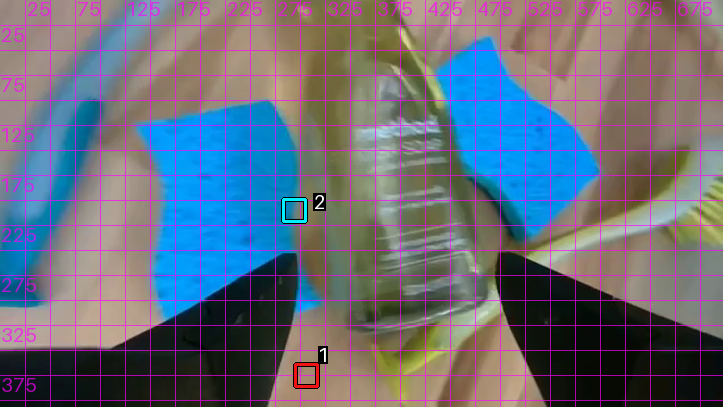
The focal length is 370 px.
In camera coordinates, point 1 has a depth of 182 millimeters.
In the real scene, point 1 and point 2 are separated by 83 millimeters, point to point.
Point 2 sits 176 millimeters from the camera.
